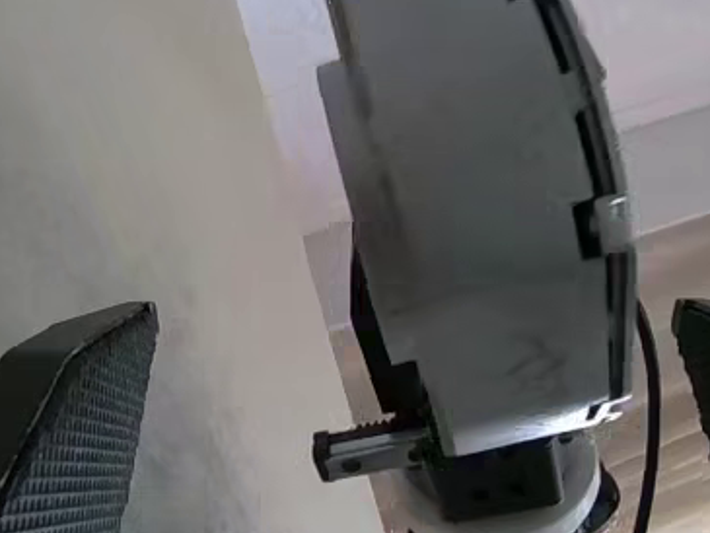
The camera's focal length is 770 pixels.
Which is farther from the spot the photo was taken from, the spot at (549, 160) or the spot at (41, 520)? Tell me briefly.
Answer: That's the spot at (549, 160).
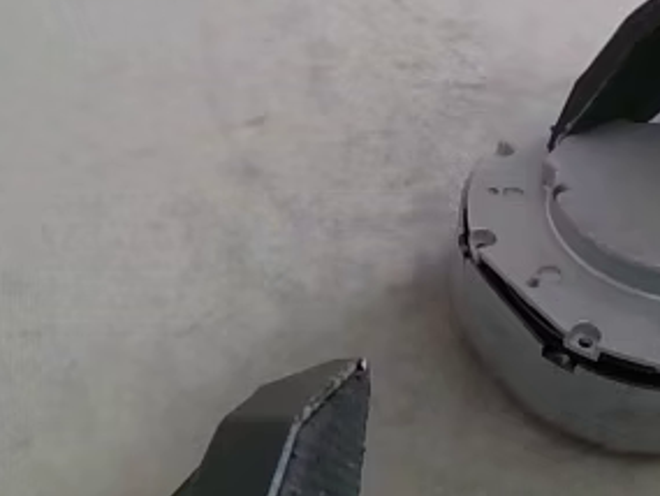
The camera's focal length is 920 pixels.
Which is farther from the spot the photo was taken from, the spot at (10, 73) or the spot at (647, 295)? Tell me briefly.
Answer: That's the spot at (10, 73).
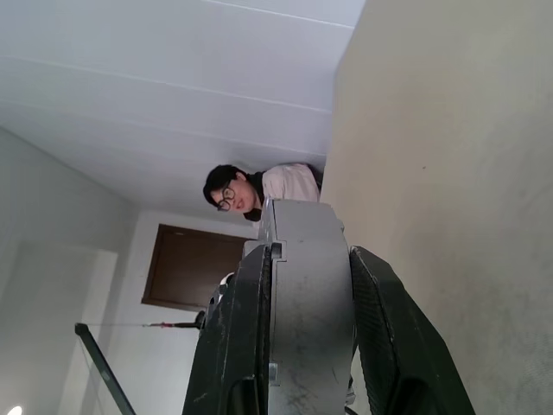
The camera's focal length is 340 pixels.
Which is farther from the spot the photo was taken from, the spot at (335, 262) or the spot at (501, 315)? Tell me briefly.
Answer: That's the spot at (501, 315).
